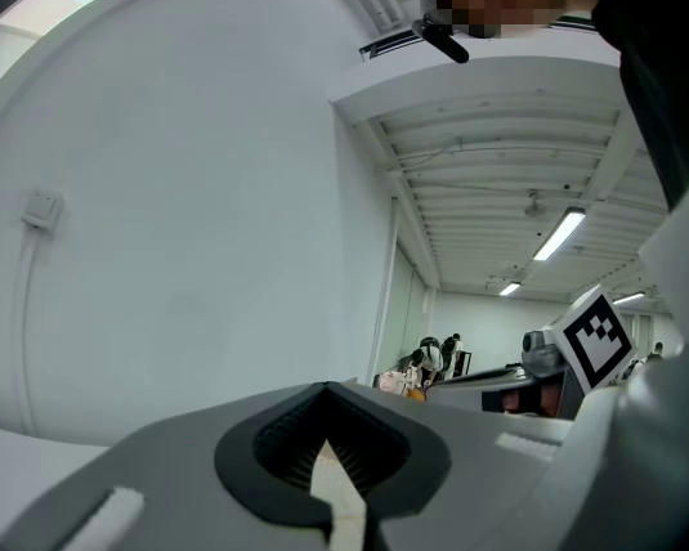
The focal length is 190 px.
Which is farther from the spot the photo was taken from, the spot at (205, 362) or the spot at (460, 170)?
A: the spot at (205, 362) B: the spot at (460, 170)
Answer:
B
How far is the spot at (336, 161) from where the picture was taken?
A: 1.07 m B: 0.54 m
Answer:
A
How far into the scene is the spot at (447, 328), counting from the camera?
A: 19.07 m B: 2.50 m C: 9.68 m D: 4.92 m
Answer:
D
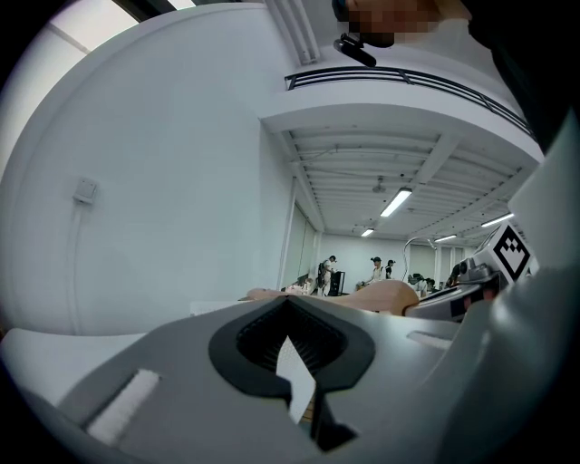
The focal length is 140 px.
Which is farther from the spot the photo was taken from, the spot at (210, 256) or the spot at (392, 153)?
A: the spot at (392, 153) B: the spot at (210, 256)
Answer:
A
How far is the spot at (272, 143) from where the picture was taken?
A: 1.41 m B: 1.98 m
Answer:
A
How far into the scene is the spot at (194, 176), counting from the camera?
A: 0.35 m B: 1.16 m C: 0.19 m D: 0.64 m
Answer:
D
